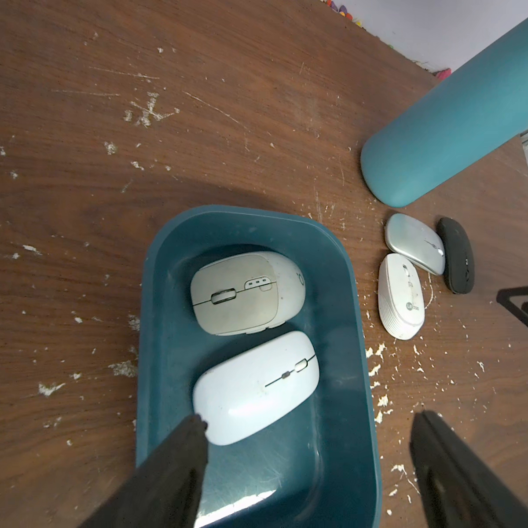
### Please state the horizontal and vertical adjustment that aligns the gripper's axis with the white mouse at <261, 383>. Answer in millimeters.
33 millimeters to the left; 94 millimeters down

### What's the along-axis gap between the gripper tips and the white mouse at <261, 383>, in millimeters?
101 millimeters

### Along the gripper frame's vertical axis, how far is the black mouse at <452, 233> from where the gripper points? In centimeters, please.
7.5 centimeters down

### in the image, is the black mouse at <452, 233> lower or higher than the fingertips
higher

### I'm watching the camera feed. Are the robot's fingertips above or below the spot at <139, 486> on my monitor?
above

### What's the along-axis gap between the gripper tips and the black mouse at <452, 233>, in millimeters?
340 millimeters

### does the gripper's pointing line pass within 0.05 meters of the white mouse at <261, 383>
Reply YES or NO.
NO

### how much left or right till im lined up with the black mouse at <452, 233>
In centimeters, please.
21.5 centimeters to the right

